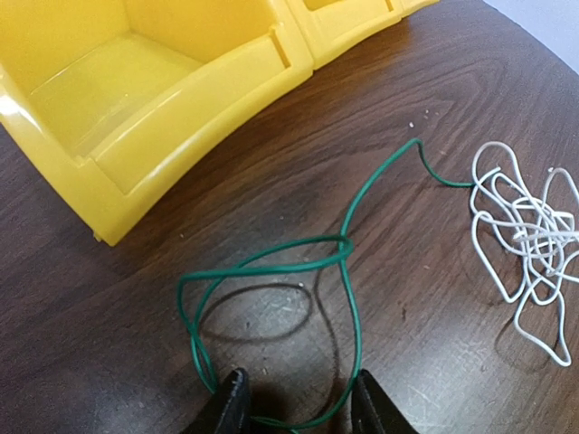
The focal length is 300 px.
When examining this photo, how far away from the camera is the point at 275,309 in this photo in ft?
0.366

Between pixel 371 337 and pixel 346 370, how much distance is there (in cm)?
1.6

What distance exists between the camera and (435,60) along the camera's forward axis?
0.211m

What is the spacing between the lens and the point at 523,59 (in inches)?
10.40

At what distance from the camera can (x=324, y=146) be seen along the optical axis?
0.490ft

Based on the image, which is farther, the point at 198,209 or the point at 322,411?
the point at 198,209

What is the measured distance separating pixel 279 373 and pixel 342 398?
0.083 feet

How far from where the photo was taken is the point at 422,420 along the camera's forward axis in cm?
9.6

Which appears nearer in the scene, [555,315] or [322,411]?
[322,411]

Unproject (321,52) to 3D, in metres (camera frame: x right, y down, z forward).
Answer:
(0.012, -0.085, 0.133)

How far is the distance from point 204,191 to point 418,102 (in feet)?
0.475

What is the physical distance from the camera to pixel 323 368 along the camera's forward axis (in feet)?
0.339

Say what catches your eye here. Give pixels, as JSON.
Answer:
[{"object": "thin dark green cable", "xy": [344, 245]}]

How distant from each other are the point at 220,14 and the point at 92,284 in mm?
142

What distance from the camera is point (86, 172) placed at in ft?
0.253

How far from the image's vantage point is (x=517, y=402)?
10.0cm

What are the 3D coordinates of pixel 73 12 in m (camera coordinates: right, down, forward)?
(-0.151, -0.144, 0.132)

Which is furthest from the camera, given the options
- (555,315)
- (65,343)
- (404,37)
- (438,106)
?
(404,37)
